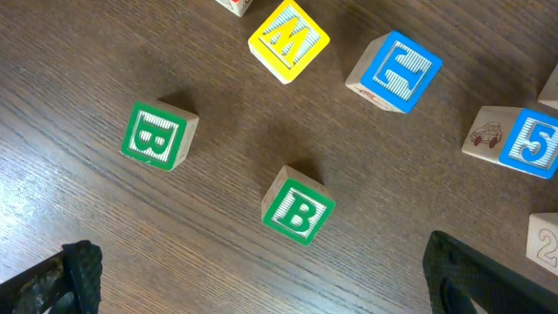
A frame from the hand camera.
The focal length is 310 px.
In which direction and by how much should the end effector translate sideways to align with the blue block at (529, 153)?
Around 5.6 in to the right.
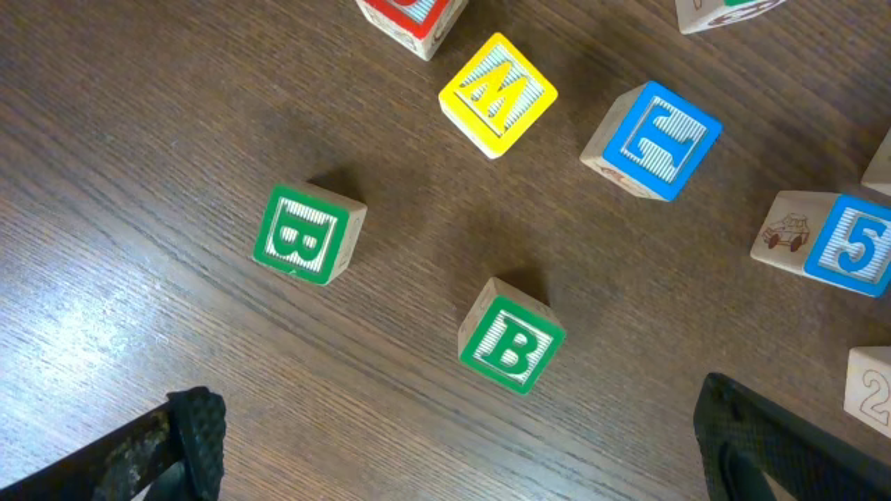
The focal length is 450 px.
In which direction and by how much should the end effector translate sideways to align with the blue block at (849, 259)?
Around 5.6 in to the right.
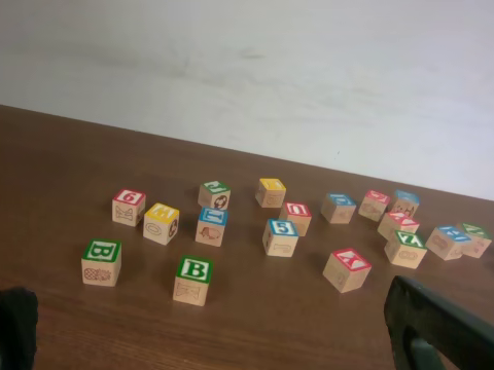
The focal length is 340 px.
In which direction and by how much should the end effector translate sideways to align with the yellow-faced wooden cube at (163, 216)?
Around 1.6 in to the left.
